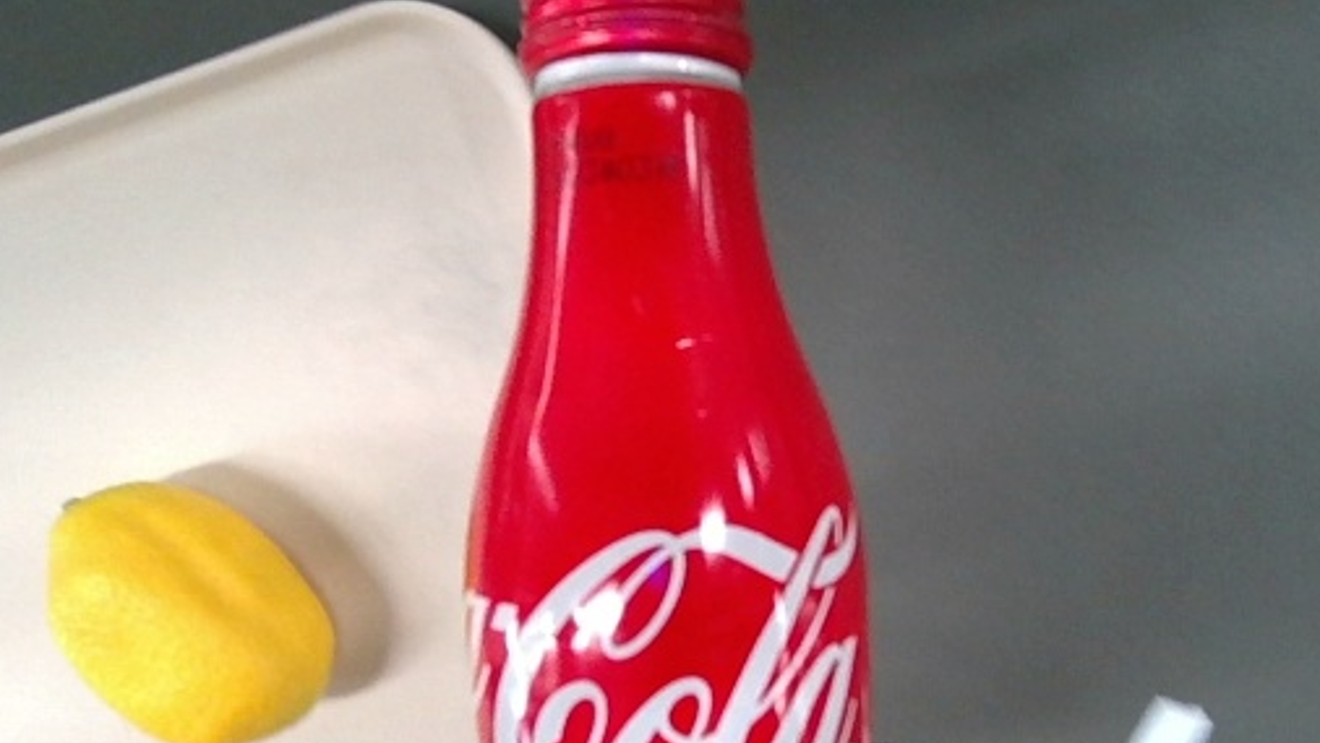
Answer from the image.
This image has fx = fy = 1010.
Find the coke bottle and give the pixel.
column 663, row 580
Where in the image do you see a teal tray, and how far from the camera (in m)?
The camera can't see the teal tray from here.
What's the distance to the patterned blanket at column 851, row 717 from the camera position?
I can't spot any patterned blanket.
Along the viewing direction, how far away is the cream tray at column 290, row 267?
The depth is 0.278 m.
